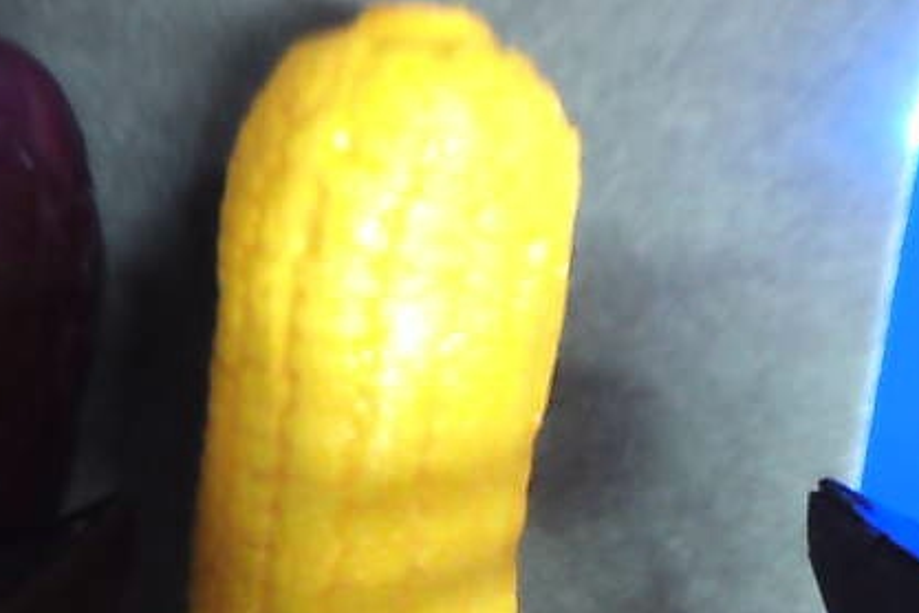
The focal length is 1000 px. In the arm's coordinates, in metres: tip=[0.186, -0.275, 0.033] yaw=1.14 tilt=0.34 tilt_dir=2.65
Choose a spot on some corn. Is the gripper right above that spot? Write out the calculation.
Corn: at (373, 426)
Where the gripper would land: (474, 519)
Gap right in the image ≈ -0.012 m
Gap up in the image ≈ 0.015 m
Image right, in the arm's axes = (cos(yaw), sin(yaw)) = (cos(1.14), sin(1.14)) = (0.418, 0.909)
Image up, in the arm's axes = (-sin(yaw), cos(yaw)) = (-0.909, 0.418)
Move = gap right × image right + gap up × image up = -0.012 × (0.418, 0.909) + 0.015 × (-0.909, 0.418) = (-0.019, -0.005) m
Goal = tip + move = (0.186, -0.275) + (-0.019, -0.005) = (0.167, -0.280) m
Distance to move = √((-0.019)² + (-0.005)²) = 0.01965 m
Lined up (within 0.02 m)? 0.01965 < 0.02, so yes
